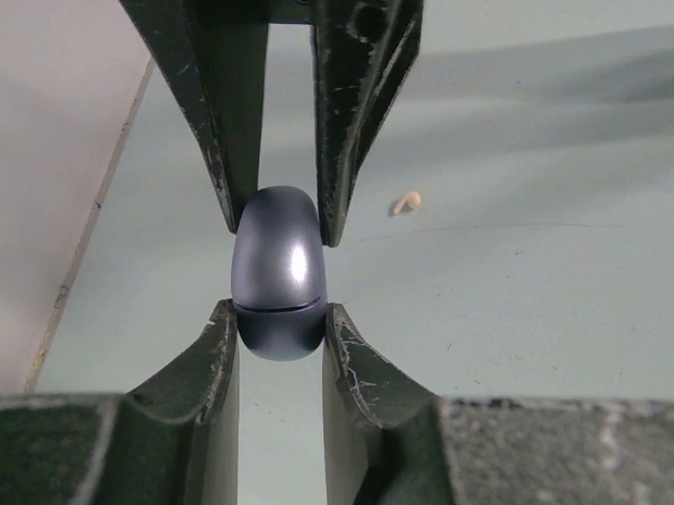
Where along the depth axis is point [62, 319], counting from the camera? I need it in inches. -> 21.7 inches
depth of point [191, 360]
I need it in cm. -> 9.6 centimeters
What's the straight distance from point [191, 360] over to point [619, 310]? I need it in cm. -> 41.3 centimeters
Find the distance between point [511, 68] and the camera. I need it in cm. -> 54.7 centimeters
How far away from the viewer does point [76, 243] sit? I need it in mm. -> 607 millimeters
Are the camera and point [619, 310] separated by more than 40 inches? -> no
